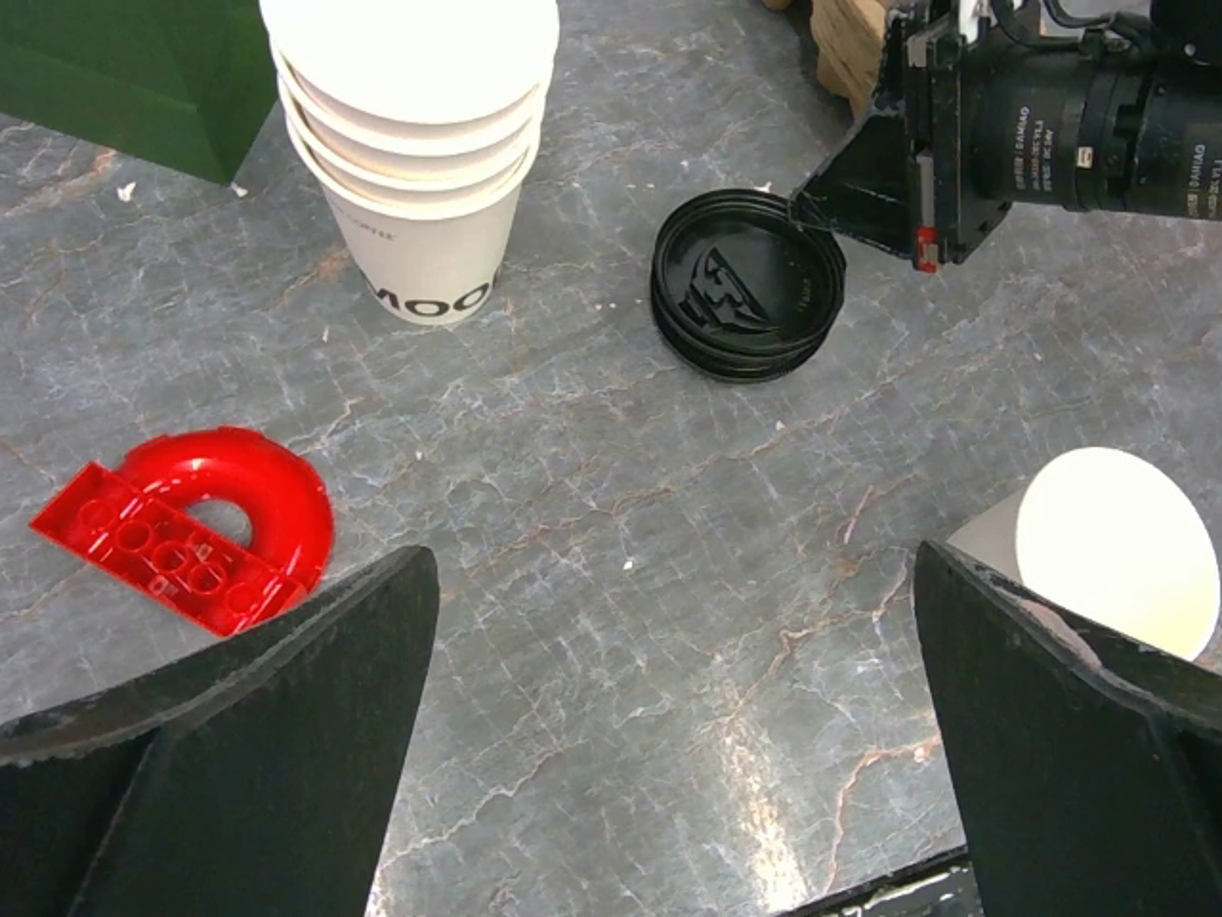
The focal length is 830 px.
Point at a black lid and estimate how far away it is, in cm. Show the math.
Location: (745, 268)
Edges: (651, 280), (843, 292)
Size in pixels = sqrt((843 - 651)**2 + (292 - 280)**2) = 192 px
Physical size ~ 9.2 cm
Depth = focal length * physical size / size in pixels = 830 * 9.2 / 192 = 39.8 cm
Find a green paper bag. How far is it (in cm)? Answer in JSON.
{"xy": [138, 75], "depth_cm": 33.1}
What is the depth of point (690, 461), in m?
0.402
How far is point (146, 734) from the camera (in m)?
0.071
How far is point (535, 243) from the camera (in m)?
0.420
